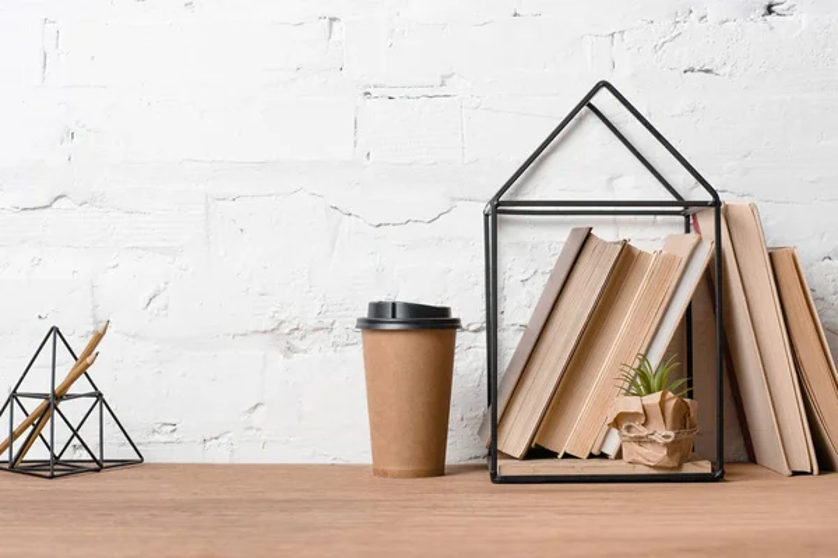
Query: Figure out the length of the disposable paper coffee cup @ (x=408, y=387).
[A] 3.2 in [B] 5.4 in
Result: B
Query: Figure out the length of the black wire frame shelf @ (x=604, y=209).
[A] 7.3 in [B] 13.6 in
Result: B
Query: Figure out the length of the black plastic cup lid.
[A] 3.1 in [B] 5.4 in [C] 1.8 in [D] 1.0 in
Result: A
Query: Figure out the length of the book @ (x=771, y=334).
[A] 4.3 in [B] 36.3 in [C] 8.8 in [D] 17.9 in
Result: C
